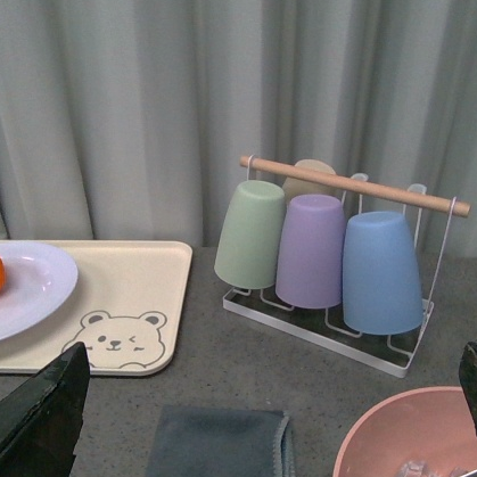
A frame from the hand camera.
What vertical direction in the picture is the purple cup from the grey cloth @ <219, 465>, up or down? Format: JSON
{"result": "up"}
Would the purple cup be too wide to fit between fingers spread 0.1m apart? Format: JSON
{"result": false}
relative to the grey cloth @ <219, 465>, is the purple cup left or right in the picture? Format: JSON
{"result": "right"}
